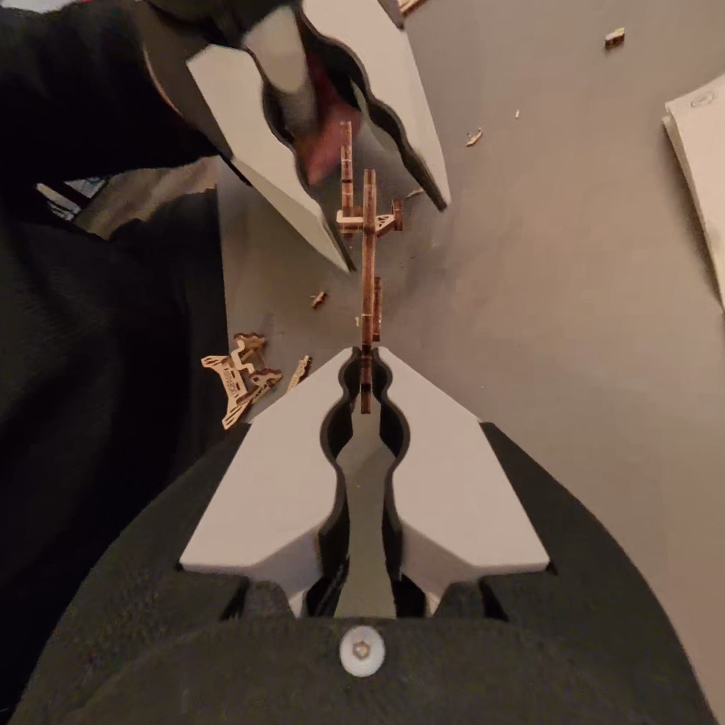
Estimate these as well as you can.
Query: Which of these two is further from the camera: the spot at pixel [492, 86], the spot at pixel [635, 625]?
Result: The spot at pixel [492, 86] is more distant.
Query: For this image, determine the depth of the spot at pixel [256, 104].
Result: I'd say 16.1 cm.
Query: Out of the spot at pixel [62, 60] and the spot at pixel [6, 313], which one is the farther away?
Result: The spot at pixel [62, 60] is the more distant one.
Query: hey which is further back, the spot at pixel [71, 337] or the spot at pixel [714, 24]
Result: The spot at pixel [71, 337] is deeper.
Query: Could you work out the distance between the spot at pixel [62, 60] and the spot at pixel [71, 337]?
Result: Approximately 19.0 cm.
